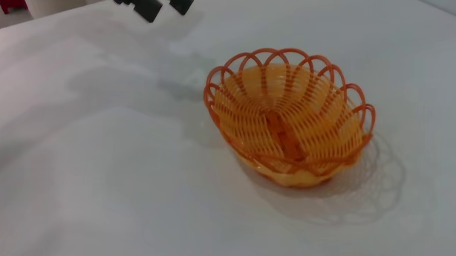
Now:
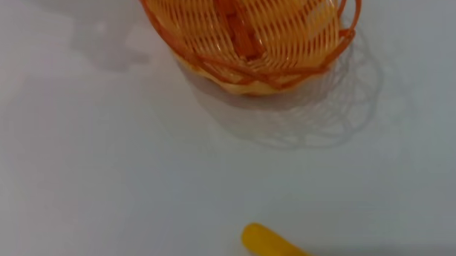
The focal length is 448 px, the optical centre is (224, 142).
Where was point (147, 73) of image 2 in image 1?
[219, 176]
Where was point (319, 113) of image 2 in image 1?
[355, 198]
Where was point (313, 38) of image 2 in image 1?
[344, 144]
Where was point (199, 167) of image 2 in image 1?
[260, 240]
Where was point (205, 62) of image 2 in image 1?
[262, 158]
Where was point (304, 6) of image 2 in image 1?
[336, 123]
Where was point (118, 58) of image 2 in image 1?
[197, 167]
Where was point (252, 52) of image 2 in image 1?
[298, 156]
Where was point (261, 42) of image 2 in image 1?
[304, 150]
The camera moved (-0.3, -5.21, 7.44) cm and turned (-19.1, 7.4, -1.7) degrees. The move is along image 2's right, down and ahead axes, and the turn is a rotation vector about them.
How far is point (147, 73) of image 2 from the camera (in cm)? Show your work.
Same point in image 1: (219, 176)
Lens distortion: small
Without the rotation = (219, 176) rotated by (19.1, -7.4, 1.7) degrees = (160, 22)
Disparity in y = 22 - 73 = -51 px
Pixels from centre = 22 - 142 = -120 px
Depth = (focal length * move down - pixels from centre * move ahead) / disparity = (448 * (-5.21) - (-120) * 7.44) / (-51) = (-2334.08 - (-892.8)) / (-51) = -1441.28 / (-51) = 28.3 cm
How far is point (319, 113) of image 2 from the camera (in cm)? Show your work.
Same point in image 1: (355, 198)
Lens distortion: small
Without the rotation = (355, 198) rotated by (19.1, -7.4, 1.7) degrees = (295, 50)
Disparity in y = 50 - 113 = -63 px
Pixels from centre = 50 - 142 = -92 px
Depth = (focal length * move down - pixels from centre * move ahead) / disparity = (448 * (-5.21) - (-92) * 7.44) / (-63) = (-2334.08 - (-684.48)) / (-63) = -1649.6 / (-63) = 26.2 cm
